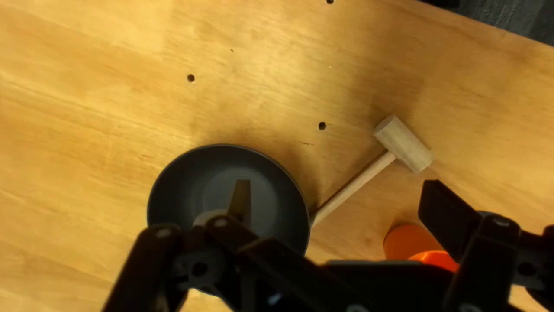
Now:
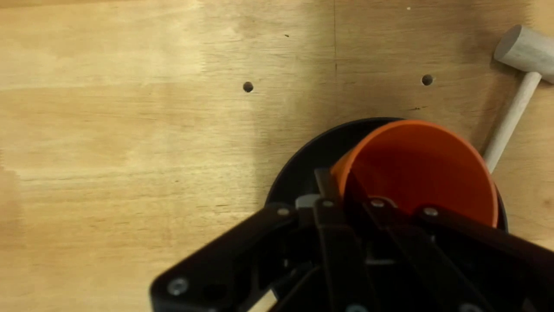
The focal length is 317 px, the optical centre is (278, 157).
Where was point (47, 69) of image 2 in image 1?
[41, 1]
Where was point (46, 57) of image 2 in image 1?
out of view
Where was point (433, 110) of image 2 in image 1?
[317, 149]
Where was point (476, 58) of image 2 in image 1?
[363, 124]
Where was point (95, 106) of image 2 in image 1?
[71, 46]
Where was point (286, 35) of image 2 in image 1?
[231, 50]
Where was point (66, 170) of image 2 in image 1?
[39, 86]
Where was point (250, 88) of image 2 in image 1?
[192, 80]
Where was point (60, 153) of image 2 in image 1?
[37, 72]
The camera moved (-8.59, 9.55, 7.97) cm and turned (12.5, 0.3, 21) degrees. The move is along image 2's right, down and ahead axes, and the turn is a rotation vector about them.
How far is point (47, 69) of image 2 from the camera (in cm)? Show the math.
Match in image 1: (41, 1)
Lens distortion: small
Without the rotation = (41, 1) rotated by (-12.5, -0.3, -21) degrees = (24, 166)
Shift in y = 166 - 69 = 97 px
Pixels from centre = 166 - 157 = 9 px
Depth = (focal length * move down - pixels from centre * move ahead) / shift = (317 * 9.55 - 9 * 7.97) / 97 = (3027.35 - 71.73) / 97 = 2955.62 / 97 = 30.5 cm
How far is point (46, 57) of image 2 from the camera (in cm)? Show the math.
Match in image 1: out of view, so can't triangulate
Depth ~ 30.4 cm
